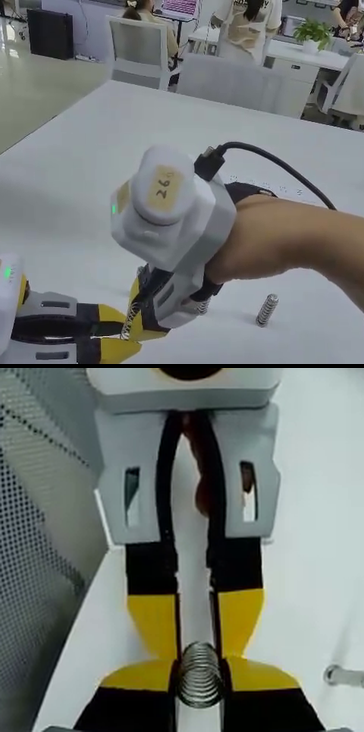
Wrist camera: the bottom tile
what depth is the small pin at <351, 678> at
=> I'd say 16.5 centimeters.
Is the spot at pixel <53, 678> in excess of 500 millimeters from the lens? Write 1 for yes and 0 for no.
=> 0
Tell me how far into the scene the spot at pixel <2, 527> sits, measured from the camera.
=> Roughly 18.7 centimeters.
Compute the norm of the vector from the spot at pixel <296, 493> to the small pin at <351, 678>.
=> Roughly 16.0 centimeters.
